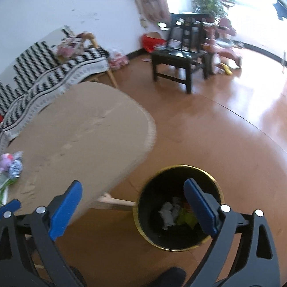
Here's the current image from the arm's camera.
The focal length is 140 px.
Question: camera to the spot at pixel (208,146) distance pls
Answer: about 69 cm

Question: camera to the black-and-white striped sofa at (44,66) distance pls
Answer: about 99 cm

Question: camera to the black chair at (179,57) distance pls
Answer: about 84 cm

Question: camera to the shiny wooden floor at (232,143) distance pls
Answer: about 65 cm

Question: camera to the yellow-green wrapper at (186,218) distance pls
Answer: about 46 cm

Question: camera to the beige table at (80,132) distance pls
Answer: about 29 cm

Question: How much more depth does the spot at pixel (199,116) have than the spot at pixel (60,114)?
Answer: about 44 cm

